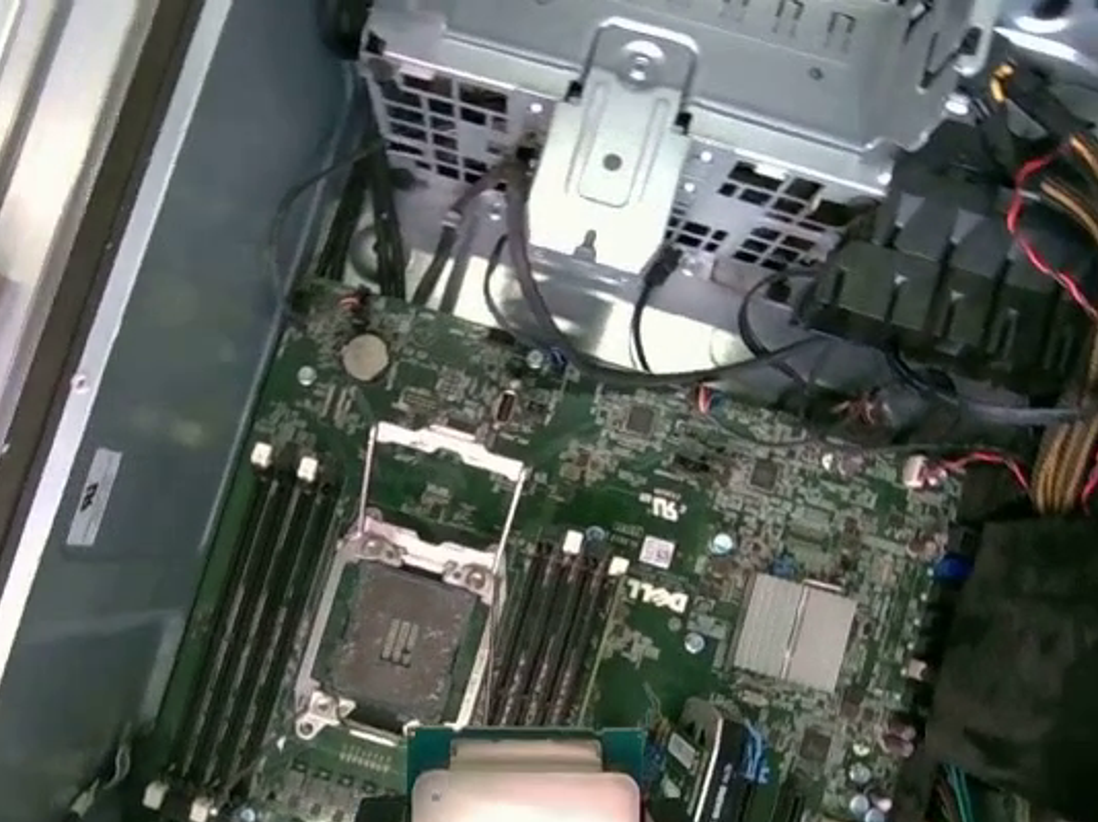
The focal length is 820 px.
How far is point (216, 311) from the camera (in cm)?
29.4
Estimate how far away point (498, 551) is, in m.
0.328
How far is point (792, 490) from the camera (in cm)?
35.4
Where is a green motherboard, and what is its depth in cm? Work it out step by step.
Position in the image: (708, 566)
Endpoints: (199, 590), (892, 778)
Size in the image = √((892 − 199)² + (778 − 590)²) = 718 px
True size ≈ 30.7 cm
Depth = focal length × true size ÷ size in the image = 820 × 30.7 ÷ 718 = 35.1 cm
